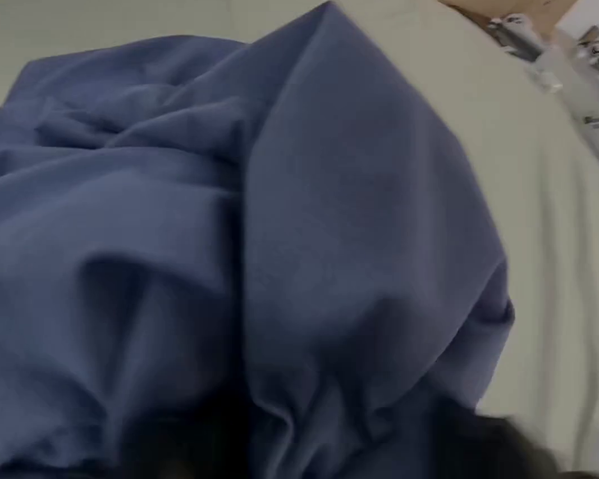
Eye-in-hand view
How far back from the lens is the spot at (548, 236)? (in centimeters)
around 19.4 cm

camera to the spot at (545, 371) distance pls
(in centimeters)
around 13.9 cm

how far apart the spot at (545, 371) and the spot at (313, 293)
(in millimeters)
around 160 mm

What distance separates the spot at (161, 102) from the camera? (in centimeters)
around 15.0 cm

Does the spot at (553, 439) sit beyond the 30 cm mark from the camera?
no

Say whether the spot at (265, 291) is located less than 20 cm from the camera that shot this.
yes

